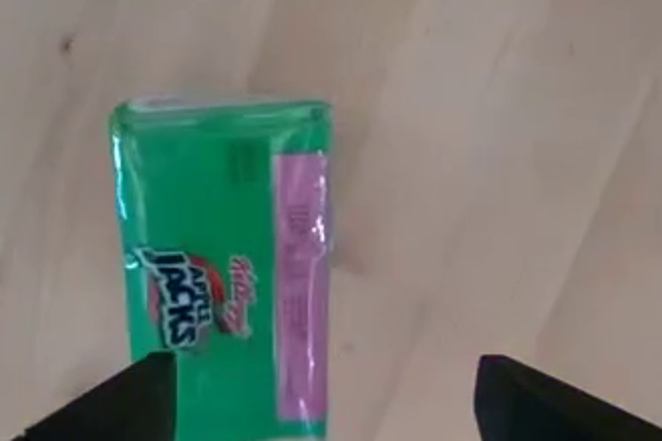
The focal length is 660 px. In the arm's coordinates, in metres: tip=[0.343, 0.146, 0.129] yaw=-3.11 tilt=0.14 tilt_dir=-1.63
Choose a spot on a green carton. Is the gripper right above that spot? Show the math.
Green carton: pixel (226, 274)
Going straight down, the gripper lands at: (324, 340)
Gap right in the picture ≈ -0.020 m
Gap up in the picture ≈ 0.014 m
Picture right, in the arm's axes = (cos(yaw), sin(yaw)) = (cos(-3.11), sin(-3.11)) = (-1.000, -0.032)
Picture up, in the arm's axes = (-sin(yaw), cos(yaw)) = (0.032, -1.000)
Move = gap right × picture right + gap up × picture up = -0.020 × (-1.000, -0.032) + 0.014 × (0.032, -1.000) = (0.020, -0.013) m
Goal = tip + move = (0.343, 0.146) + (0.020, -0.013) = (0.363, 0.133) m
Length of the move = √(0.020² + (-0.013)²) = 0.024 m
Lined up (within 0.02 m)? 0.024 ≥ 0.02, so no
